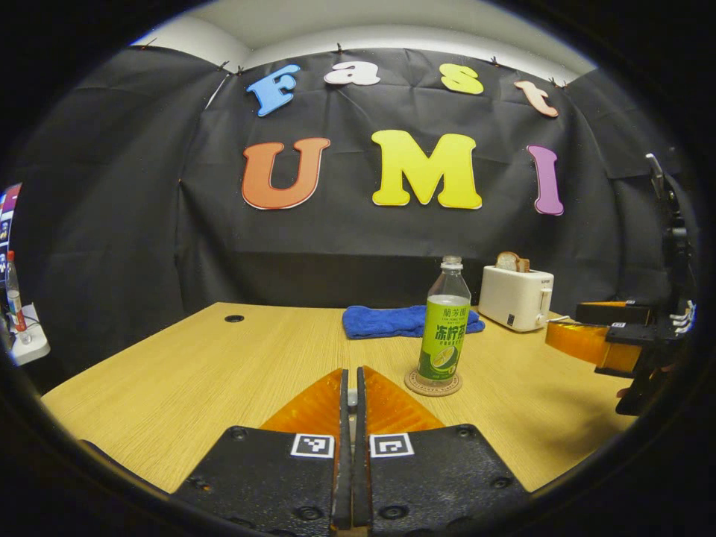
* **the spot at x=321, y=356 camera range:** 39.2 centimetres.
* **z offset the spot at x=257, y=133 from the spot at x=280, y=374:** 40.3 centimetres.
* **depth reading for the spot at x=427, y=315:** 29.4 centimetres.
* **range to the spot at x=309, y=221:** 69.0 centimetres.
* **the spot at x=421, y=357 camera distance:** 30.0 centimetres.
* **range to the spot at x=484, y=188:** 62.8 centimetres.
